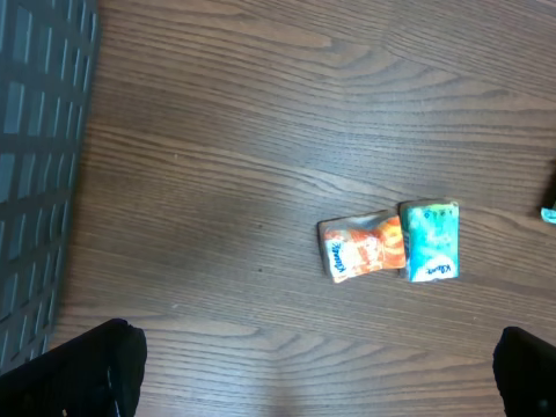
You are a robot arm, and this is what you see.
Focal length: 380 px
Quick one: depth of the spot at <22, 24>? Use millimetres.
approximately 202mm
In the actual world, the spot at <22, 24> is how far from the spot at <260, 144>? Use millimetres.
approximately 189mm
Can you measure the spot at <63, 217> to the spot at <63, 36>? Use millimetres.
approximately 139mm
